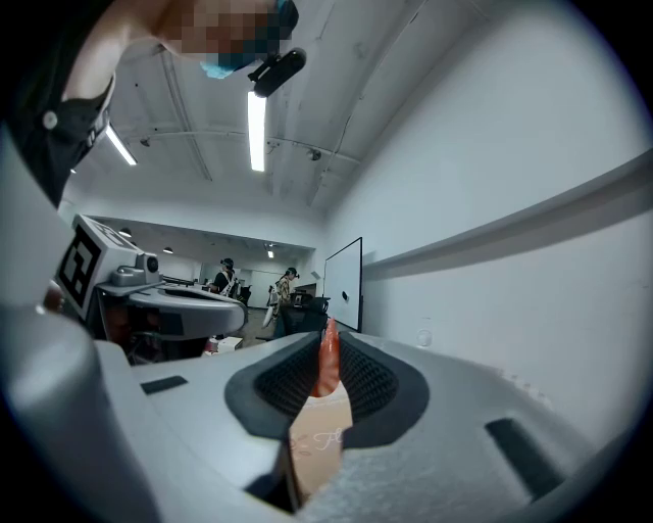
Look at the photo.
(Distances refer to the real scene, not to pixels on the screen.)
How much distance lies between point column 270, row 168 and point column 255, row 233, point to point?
about 1.47m
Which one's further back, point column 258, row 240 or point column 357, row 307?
point column 258, row 240
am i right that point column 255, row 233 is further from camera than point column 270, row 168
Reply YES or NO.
YES
